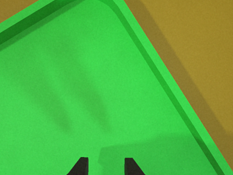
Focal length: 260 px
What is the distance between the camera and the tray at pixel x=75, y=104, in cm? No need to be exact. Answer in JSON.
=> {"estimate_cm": 18}
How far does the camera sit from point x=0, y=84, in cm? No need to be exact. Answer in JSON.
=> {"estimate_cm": 17}
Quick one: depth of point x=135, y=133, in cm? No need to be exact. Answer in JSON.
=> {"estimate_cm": 18}
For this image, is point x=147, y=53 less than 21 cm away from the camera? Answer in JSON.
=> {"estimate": true}
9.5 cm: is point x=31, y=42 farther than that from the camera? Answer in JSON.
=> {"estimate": true}
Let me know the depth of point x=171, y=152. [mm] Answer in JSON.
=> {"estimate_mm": 179}
